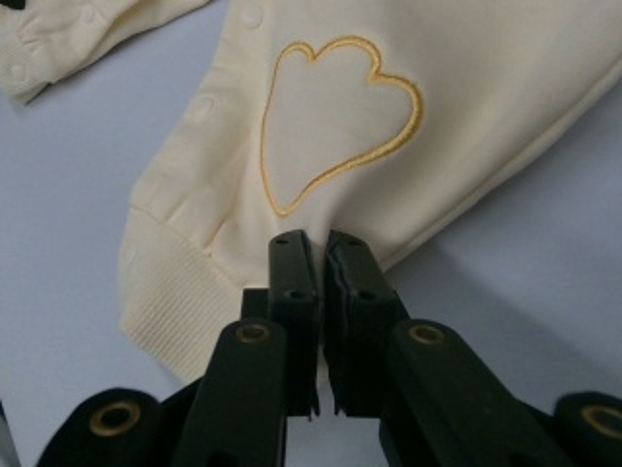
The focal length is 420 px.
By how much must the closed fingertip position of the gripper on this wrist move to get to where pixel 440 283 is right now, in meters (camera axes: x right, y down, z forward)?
(0.038, 0.005, 0.011)

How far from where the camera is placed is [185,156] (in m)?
0.14

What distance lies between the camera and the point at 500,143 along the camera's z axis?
96mm

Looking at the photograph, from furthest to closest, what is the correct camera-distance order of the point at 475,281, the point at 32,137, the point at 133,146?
the point at 32,137, the point at 133,146, the point at 475,281

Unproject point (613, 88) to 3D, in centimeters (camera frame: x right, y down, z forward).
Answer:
(8.4, -4.0, 12.6)

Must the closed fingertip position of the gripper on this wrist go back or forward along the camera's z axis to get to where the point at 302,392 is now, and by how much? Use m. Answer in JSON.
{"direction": "back", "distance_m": 0.034}

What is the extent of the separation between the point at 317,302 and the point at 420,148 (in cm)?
4.4

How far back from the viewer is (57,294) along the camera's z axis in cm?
17.4

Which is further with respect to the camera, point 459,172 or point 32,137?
point 32,137

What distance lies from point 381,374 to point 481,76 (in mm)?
71

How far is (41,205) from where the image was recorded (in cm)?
19.9

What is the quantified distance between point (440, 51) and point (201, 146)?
0.08 m

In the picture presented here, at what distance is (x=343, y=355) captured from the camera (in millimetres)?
76

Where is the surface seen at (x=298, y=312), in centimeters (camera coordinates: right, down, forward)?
(-0.2, 1.4, 7.5)

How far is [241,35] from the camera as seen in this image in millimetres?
159

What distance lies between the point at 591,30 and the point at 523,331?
0.07 m

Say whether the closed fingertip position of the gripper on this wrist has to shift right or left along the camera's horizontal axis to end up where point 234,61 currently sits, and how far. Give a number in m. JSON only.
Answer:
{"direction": "left", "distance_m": 0.027}

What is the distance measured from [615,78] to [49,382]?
0.20 m

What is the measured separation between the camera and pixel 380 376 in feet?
0.25

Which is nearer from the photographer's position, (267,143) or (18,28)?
(267,143)

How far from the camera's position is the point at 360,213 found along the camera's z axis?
0.329ft

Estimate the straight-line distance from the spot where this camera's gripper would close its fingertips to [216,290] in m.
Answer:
0.03

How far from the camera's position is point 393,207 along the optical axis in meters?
0.10

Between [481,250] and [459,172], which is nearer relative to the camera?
[459,172]

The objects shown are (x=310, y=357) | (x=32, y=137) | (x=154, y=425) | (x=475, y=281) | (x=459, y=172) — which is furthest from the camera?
(x=32, y=137)

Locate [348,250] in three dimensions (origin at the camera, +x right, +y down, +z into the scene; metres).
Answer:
(0.008, 0.004, 0.092)

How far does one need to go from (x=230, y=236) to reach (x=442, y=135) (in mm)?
62
